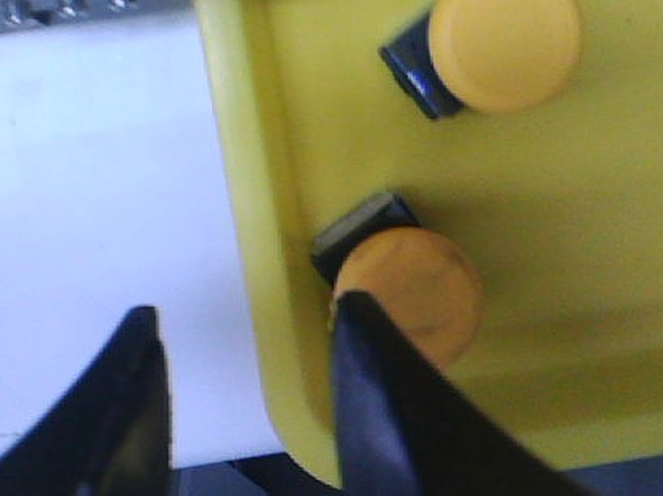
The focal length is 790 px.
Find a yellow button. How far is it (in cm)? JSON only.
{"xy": [506, 24], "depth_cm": 19.9}
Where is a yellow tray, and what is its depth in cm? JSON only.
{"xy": [602, 206], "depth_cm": 27.4}
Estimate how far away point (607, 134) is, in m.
0.27
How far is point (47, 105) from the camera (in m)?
0.28
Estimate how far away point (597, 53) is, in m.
0.27
